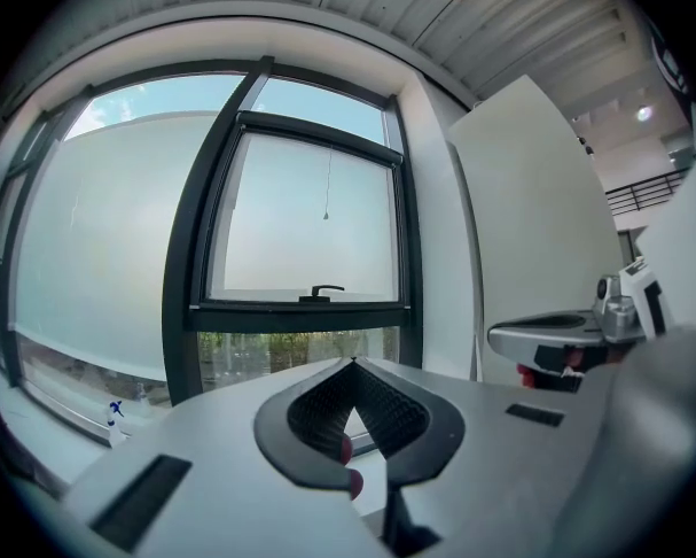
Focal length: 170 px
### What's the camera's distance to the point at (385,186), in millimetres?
875 mm.

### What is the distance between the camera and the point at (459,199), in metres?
That's 0.561 m.

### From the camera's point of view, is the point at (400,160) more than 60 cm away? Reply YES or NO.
YES.

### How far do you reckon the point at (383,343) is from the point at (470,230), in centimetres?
Looks like 62.6 cm.

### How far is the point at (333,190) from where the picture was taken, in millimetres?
I'd estimate 752 mm.

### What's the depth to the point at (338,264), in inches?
Looks like 28.7 in.

